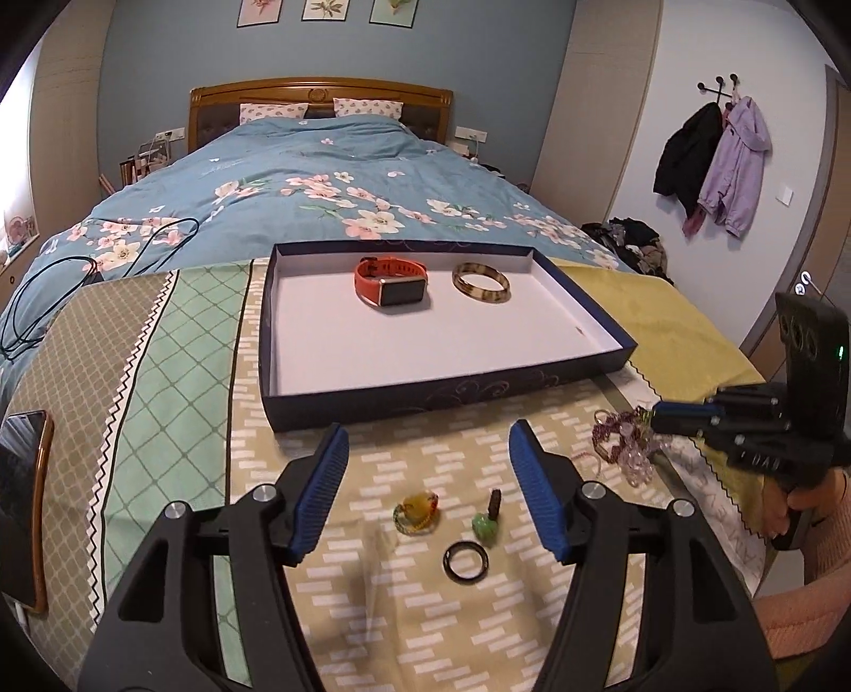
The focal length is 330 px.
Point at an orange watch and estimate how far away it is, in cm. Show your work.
Position in the image: (385, 282)
Edges: (354, 281), (427, 281)
Size in pixels = 427 - 354 = 73 px
Physical size ≈ 6.2 cm
Distance from the camera = focal length · physical size / size in pixels = 330 · 6.2 / 73 = 28.0 cm
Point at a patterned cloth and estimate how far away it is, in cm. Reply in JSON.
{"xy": [152, 393], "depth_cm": 16.1}
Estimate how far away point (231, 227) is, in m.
0.46
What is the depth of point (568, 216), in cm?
214.7
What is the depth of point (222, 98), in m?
1.33
